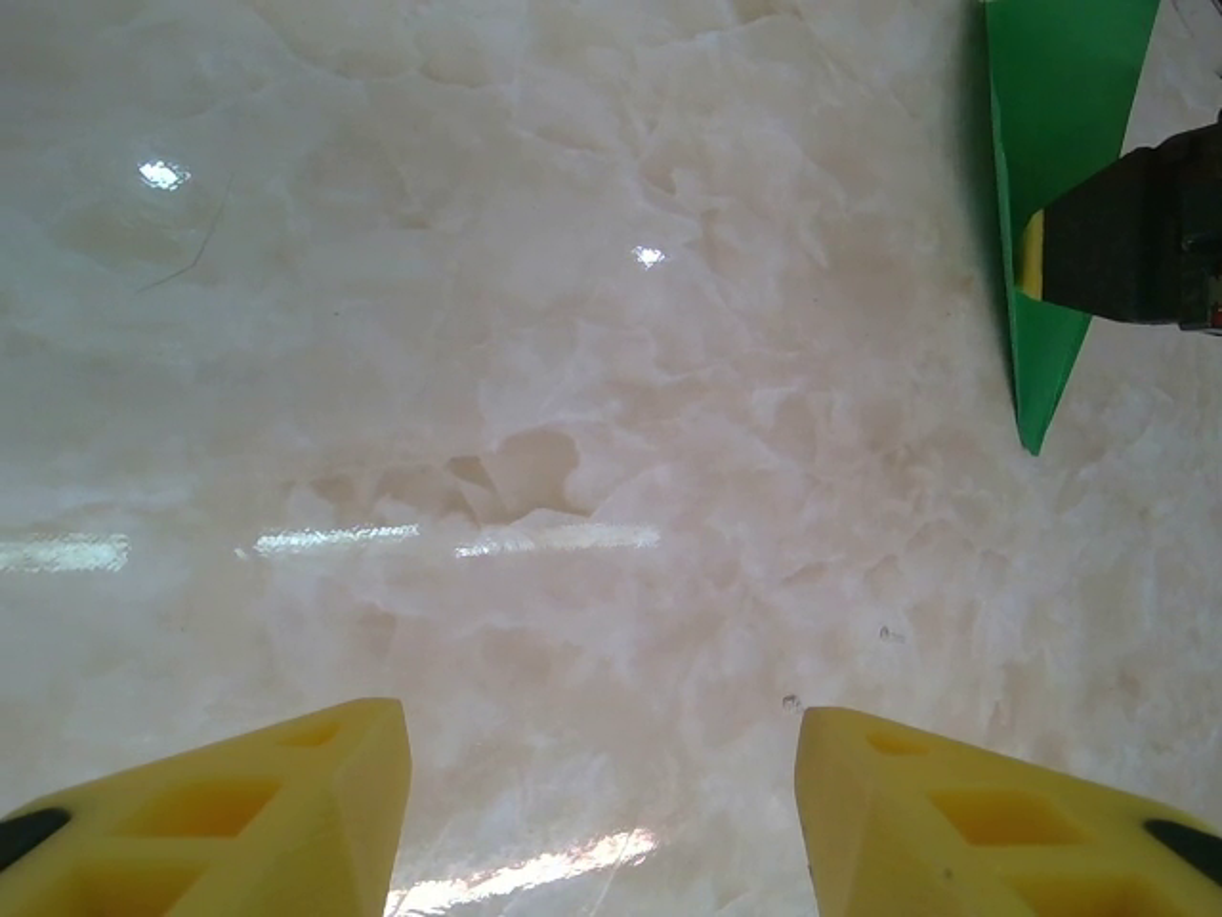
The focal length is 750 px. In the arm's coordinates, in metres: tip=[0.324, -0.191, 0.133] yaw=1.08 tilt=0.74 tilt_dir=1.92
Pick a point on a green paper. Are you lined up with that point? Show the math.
Green paper: pixel (1066, 58)
Spot straight below the gripper: (366, 622)
Gap right in the image ≈ 0.251 m
Gap up in the image ≈ 0.208 m
Image right, in the arm's axes = (cos(yaw), sin(yaw)) = (cos(1.08), sin(1.08)) = (0.471, 0.882)
Image up, in the arm's axes = (-sin(yaw), cos(yaw)) = (-0.882, 0.471)
Move = gap right * image right + gap up * image up = 0.251 * (0.471, 0.882) + 0.208 * (-0.882, 0.471) = (-0.065, 0.319) m
New position = tip + move = (0.324, -0.191) + (-0.065, 0.319) = (0.259, 0.128) m
Distance to move = sqrt((-0.065)^2 + 0.319^2) = 0.326 m
Lined up (within 0.02 m)? 0.326 >= 0.02, so no
